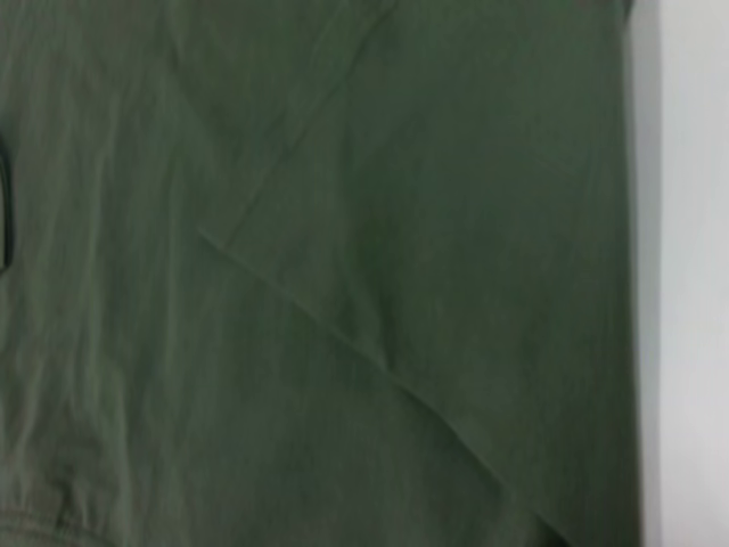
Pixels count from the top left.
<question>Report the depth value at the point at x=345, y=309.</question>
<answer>about 0.256 m</answer>
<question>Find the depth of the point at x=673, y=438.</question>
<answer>about 0.194 m</answer>
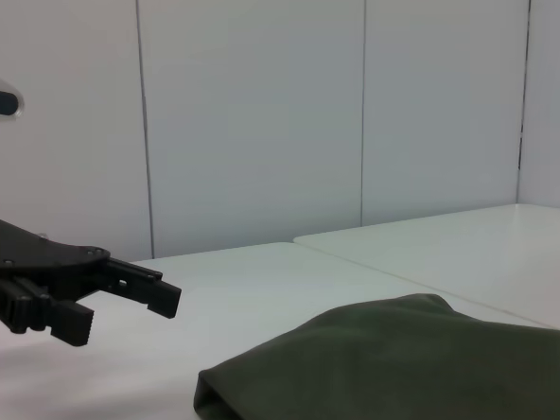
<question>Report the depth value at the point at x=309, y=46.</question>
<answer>about 0.946 m</answer>
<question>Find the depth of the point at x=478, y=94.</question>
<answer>about 1.144 m</answer>
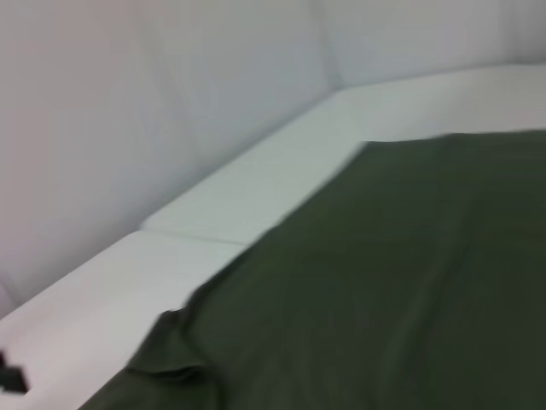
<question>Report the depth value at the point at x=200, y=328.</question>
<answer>about 0.529 m</answer>
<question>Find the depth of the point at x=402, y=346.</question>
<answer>about 0.403 m</answer>
